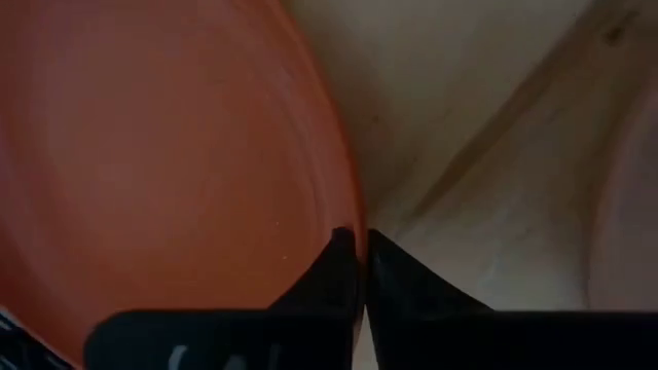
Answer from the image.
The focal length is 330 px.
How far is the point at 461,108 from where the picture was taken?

around 0.092 m

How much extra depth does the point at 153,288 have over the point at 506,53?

around 0.074 m

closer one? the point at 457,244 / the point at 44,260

the point at 457,244

